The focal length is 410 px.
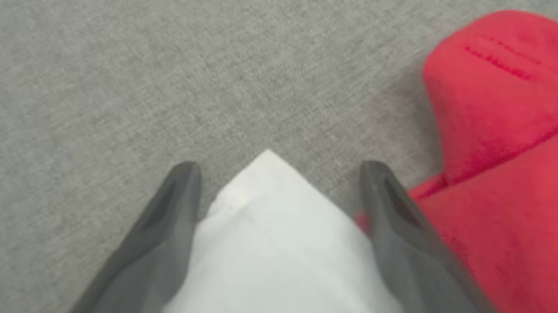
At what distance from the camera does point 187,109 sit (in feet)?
0.328

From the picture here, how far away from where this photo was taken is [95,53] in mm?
108

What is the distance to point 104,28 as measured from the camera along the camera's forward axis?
111mm

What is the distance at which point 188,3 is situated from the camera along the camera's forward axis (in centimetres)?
11.3

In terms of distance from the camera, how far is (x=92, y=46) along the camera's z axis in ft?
0.357

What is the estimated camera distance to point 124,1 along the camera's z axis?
114mm
